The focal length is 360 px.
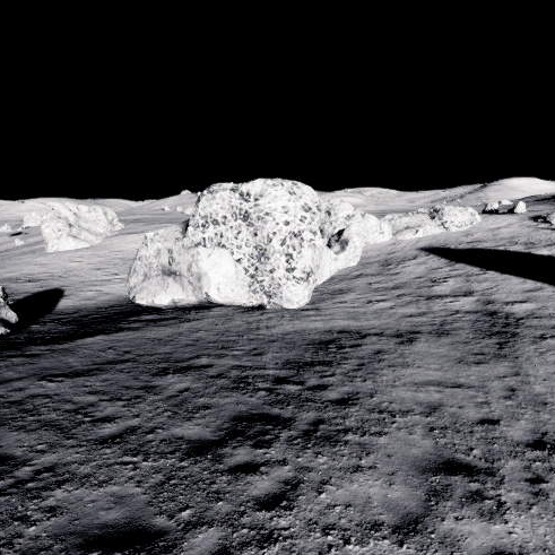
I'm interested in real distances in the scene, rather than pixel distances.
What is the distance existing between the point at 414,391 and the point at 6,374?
43.7 feet

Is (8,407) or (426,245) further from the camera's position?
(426,245)

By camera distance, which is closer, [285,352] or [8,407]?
[8,407]

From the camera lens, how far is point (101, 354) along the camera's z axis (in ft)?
45.8

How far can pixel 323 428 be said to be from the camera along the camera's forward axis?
8.27m

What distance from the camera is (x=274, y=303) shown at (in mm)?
20898

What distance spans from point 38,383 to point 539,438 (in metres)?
13.6

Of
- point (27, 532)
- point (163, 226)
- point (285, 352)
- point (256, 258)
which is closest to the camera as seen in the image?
point (27, 532)

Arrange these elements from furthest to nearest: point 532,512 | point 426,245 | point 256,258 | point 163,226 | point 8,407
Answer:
1. point 163,226
2. point 426,245
3. point 256,258
4. point 8,407
5. point 532,512

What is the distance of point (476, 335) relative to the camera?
49.5 feet

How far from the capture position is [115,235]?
62252mm

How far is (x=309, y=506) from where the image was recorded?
19.2 feet

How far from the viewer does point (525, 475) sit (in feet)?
22.5

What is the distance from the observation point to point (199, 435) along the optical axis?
7.94m

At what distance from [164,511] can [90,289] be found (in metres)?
34.8

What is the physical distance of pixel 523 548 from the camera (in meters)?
5.24

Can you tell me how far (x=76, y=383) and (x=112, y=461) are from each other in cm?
500

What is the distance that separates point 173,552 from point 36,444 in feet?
15.3

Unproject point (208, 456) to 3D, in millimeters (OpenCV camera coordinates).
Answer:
(-1431, 3682, 7188)

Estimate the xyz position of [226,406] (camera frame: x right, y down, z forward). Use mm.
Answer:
(-1368, 3427, 9358)

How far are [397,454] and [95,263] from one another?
47.4m

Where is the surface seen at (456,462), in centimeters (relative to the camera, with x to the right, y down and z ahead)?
(345, 362, 716)
